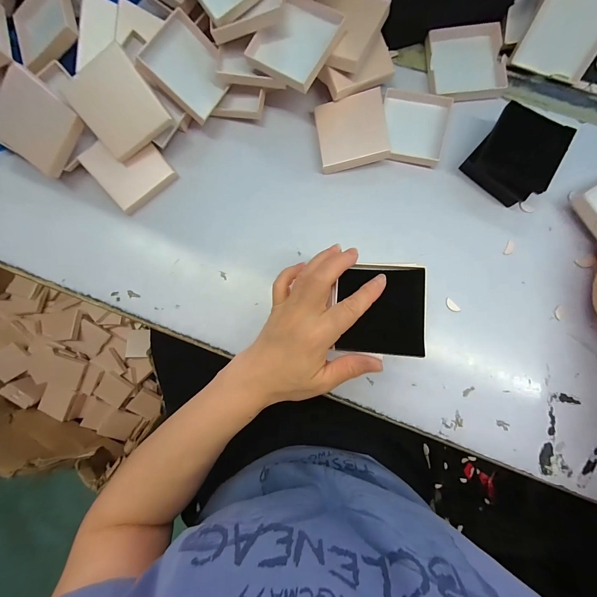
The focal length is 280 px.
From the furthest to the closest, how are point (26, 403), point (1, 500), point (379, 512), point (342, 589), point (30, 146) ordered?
point (1, 500) → point (26, 403) → point (30, 146) → point (379, 512) → point (342, 589)

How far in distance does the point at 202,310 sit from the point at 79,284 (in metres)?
0.147

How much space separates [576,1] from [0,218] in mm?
667

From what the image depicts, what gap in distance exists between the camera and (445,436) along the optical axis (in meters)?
0.300

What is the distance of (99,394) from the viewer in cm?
75.8

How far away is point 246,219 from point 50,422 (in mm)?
801

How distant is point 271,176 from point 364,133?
0.115 m

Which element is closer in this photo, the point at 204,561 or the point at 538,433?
the point at 204,561

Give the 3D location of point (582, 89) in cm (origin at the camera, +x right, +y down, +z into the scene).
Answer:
(32.8, -24.2, 32.2)

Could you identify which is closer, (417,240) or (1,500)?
(417,240)

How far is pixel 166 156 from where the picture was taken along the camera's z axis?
329 mm

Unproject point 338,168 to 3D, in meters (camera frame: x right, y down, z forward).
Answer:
(0.046, -0.149, 0.320)

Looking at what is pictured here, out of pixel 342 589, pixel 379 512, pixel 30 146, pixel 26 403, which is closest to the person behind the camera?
pixel 342 589

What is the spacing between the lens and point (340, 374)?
21.8 cm

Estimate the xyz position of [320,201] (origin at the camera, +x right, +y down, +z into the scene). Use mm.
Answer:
(26, -116, 334)

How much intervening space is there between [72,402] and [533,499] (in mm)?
1200

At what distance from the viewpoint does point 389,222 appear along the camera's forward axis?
324 millimetres

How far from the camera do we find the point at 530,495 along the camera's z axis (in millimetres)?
690

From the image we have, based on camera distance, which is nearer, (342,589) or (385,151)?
(342,589)

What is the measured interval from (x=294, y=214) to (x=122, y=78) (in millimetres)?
211

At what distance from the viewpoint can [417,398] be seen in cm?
30.5

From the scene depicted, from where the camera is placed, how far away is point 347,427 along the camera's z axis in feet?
1.210

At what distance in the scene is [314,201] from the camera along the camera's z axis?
0.334m
